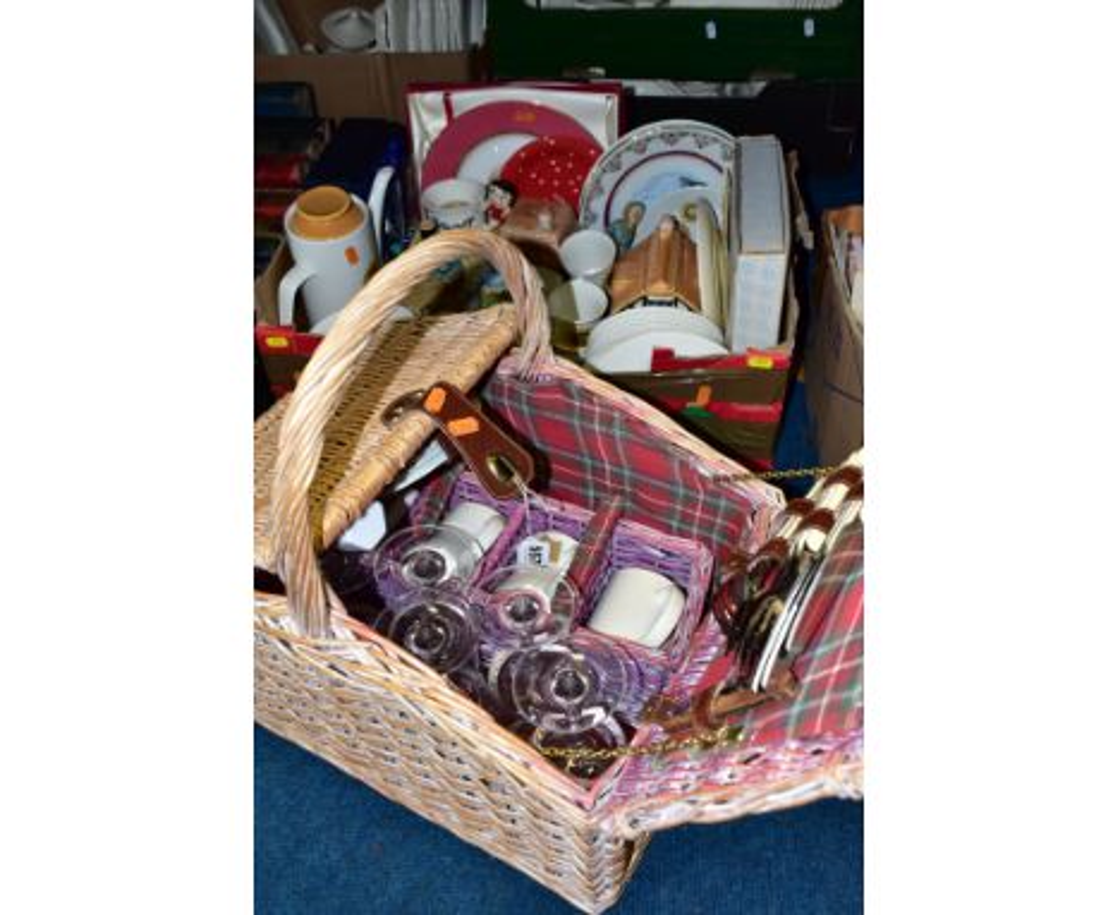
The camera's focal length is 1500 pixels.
How much distance separates the camera from the round red plate at 489,128, in centimeters? Just the number. 229
Would you say the white ceramic plate at 654,168 or pixel 781,703 is farther from the camera? white ceramic plate at 654,168
What is the depth value of the brown cardboard box at 836,353, in centimeters? Just the number. 204
